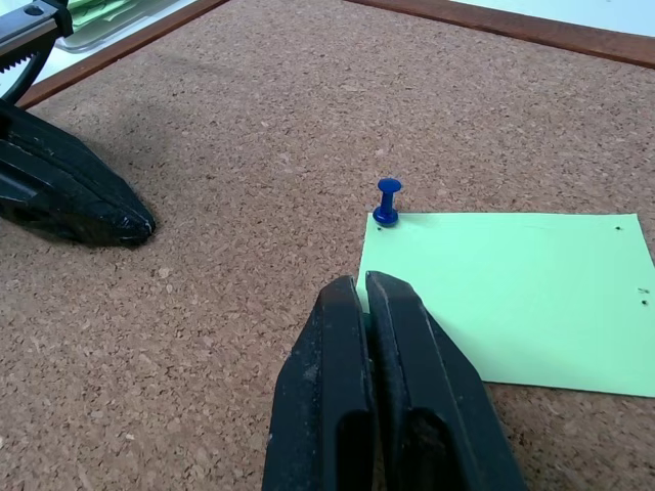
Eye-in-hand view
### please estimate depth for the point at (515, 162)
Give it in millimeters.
About 136 millimeters

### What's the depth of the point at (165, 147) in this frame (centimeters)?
About 17.2 centimeters

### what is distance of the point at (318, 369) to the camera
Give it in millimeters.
About 67 millimeters

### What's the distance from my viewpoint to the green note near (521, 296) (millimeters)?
About 106 millimeters

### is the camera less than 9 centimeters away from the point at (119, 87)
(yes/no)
No

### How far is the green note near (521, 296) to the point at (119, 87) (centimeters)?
About 21.7 centimeters

